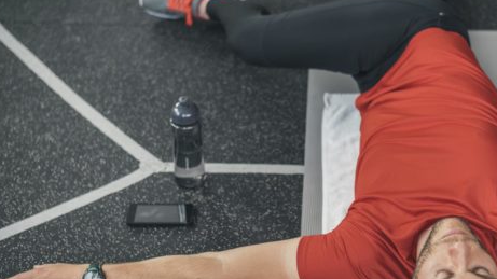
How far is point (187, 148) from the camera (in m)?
2.361
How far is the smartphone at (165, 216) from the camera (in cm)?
233.2
